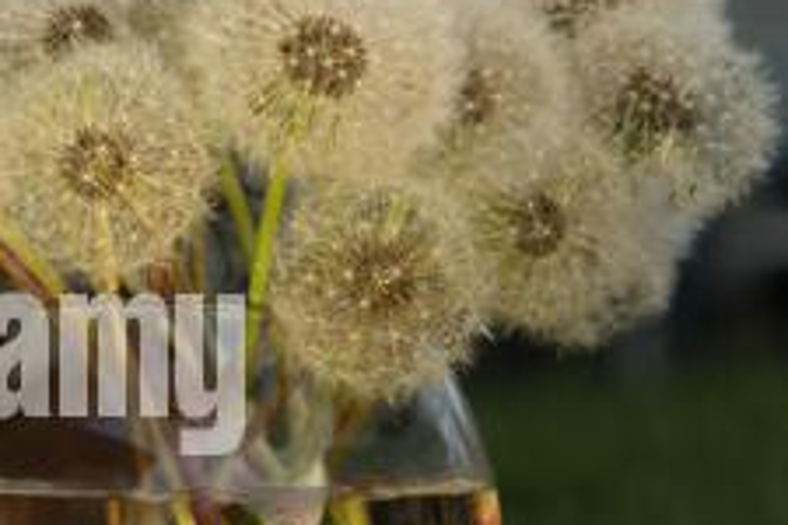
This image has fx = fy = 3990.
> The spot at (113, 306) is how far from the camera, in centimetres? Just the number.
73.9
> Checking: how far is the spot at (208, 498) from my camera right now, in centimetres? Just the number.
74.0
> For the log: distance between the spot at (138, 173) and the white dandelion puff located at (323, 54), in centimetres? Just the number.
3.9
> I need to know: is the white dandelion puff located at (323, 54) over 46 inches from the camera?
no
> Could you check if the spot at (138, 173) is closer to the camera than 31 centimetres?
no
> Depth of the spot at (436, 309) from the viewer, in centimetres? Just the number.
71.9
